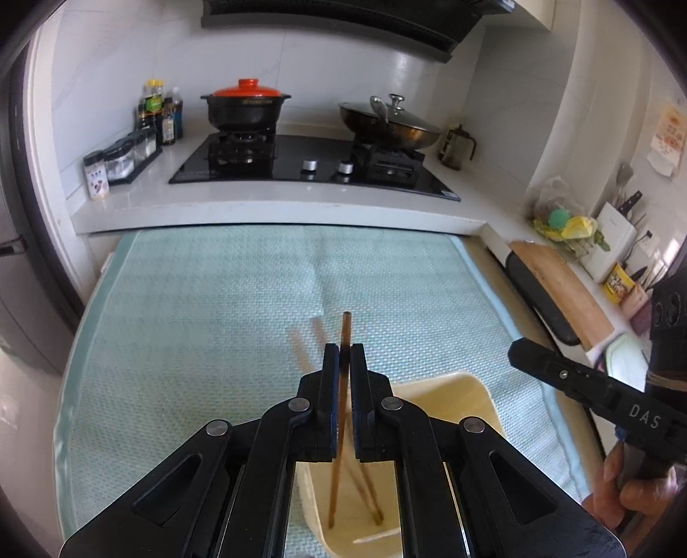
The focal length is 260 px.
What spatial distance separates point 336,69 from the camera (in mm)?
736

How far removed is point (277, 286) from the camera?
40.6 centimetres

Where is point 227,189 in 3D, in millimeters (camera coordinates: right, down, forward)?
(-235, -195, 488)

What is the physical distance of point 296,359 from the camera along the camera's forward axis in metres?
0.328

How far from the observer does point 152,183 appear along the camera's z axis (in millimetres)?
470

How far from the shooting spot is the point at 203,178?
0.501m

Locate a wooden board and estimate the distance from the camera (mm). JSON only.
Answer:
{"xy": [563, 283], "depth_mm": 455}

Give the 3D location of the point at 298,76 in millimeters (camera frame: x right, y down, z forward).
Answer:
(-154, -748, 730)

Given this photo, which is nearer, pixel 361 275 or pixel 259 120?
pixel 361 275

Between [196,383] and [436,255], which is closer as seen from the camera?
[196,383]

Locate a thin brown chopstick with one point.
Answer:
(346, 331)

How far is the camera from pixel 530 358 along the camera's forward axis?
4.75 inches

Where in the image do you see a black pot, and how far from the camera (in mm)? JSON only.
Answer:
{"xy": [245, 110], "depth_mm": 525}

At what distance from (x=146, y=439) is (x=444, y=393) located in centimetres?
32.1

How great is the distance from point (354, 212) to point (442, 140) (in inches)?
30.91

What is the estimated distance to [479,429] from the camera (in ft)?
0.204

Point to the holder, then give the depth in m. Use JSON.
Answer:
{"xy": [472, 382], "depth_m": 0.203}

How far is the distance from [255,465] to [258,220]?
49.6cm

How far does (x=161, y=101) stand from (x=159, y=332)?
0.795 metres

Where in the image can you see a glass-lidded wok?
(391, 125)

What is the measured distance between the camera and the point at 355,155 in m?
0.768
